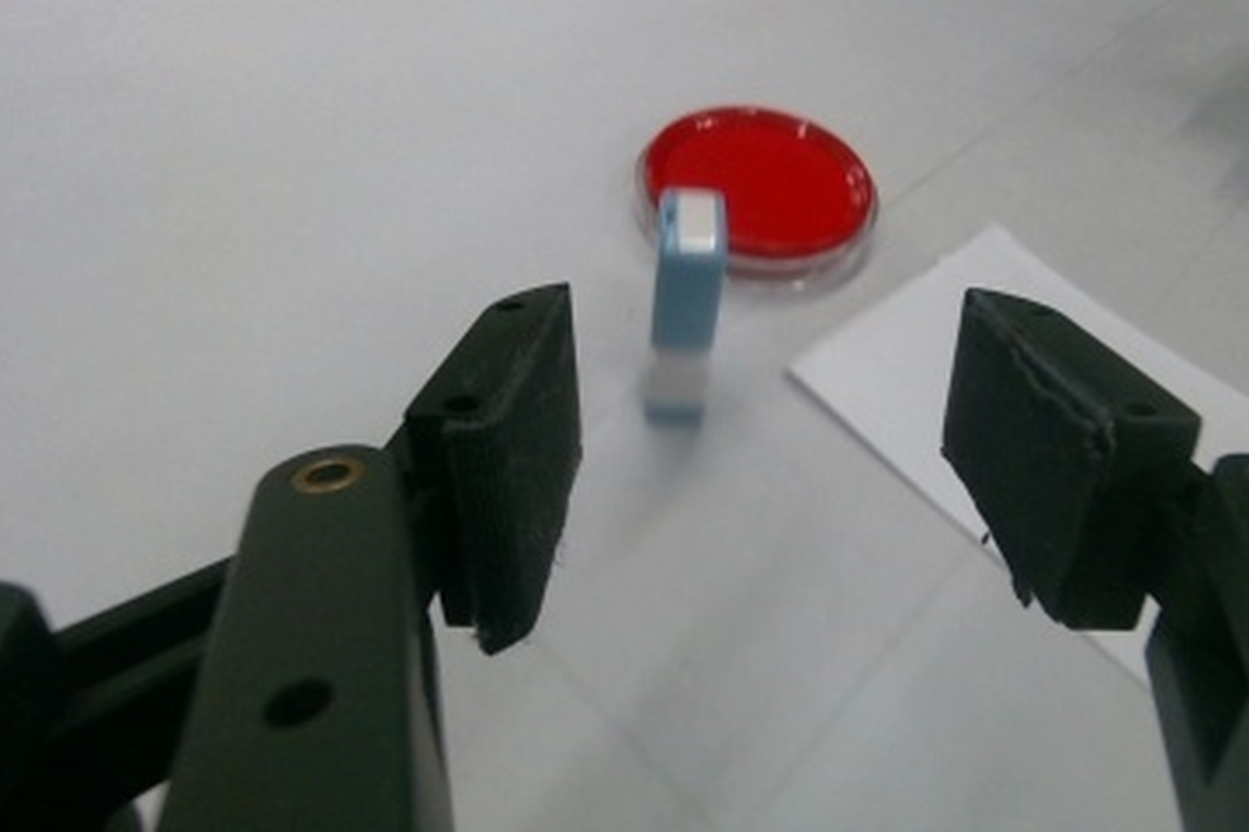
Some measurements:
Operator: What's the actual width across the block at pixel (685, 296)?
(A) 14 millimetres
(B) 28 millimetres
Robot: (A)
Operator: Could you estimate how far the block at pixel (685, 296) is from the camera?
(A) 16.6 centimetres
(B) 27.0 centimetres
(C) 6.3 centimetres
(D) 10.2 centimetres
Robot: (A)
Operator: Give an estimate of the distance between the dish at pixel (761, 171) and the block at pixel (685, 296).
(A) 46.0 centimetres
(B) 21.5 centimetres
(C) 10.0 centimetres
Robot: (C)
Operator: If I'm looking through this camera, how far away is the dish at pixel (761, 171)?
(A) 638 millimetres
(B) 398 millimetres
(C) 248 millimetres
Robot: (C)
